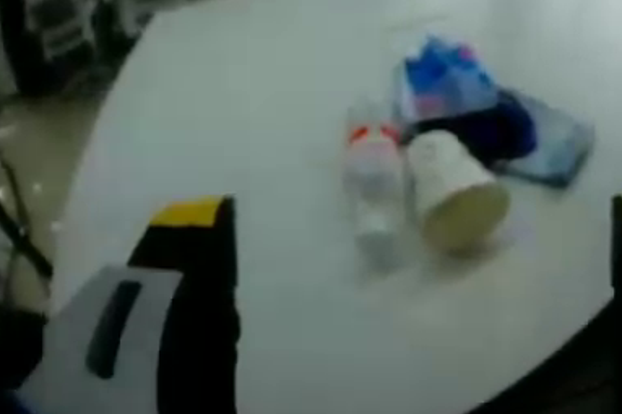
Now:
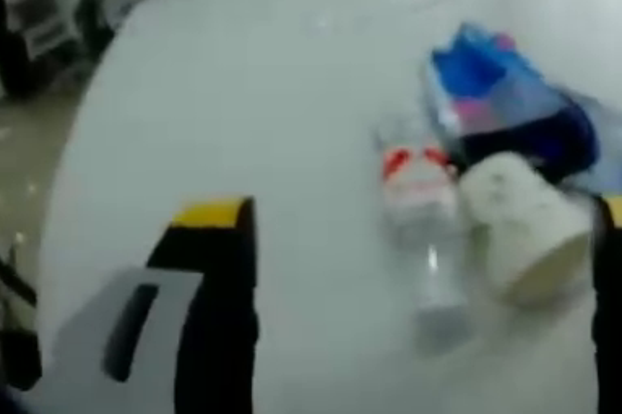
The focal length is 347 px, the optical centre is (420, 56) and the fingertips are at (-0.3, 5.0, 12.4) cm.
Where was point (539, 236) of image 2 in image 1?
[449, 182]
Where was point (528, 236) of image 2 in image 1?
[441, 183]
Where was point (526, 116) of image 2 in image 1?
[469, 107]
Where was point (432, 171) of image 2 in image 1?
[385, 142]
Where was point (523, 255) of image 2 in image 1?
[435, 197]
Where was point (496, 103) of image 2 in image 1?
[446, 97]
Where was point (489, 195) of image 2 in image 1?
[421, 157]
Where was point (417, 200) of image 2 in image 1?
[369, 160]
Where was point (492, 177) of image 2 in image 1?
[426, 145]
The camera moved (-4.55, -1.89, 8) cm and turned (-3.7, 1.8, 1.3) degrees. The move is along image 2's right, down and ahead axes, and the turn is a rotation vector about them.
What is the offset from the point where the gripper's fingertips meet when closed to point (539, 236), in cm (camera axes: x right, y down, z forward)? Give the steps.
Match in image 1: (449, 182)
Lens distortion: too large to triangulate
Estimated depth ≈ 14.8 cm
Right of the camera ≈ 5.9 cm
Down from the camera ≈ 8.9 cm
From the fingertips = (right, down, depth) - fingertips = (5.9, 8.9, 14.8) - (-0.3, 5.0, 12.4) = (6.2, 3.9, 2.4) cm
If I closed now, would that point be between the fingertips? no
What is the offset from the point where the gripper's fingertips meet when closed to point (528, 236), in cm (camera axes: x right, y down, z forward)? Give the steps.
Match in image 1: (441, 183)
Lens distortion: too large to triangulate
Estimated depth ≈ 15.1 cm
Right of the camera ≈ 5.4 cm
Down from the camera ≈ 9.0 cm
From the fingertips = (right, down, depth) - fingertips = (5.4, 9.0, 15.1) - (-0.3, 5.0, 12.4) = (5.7, 4.0, 2.7) cm
If I closed now, would that point be between the fingertips? no
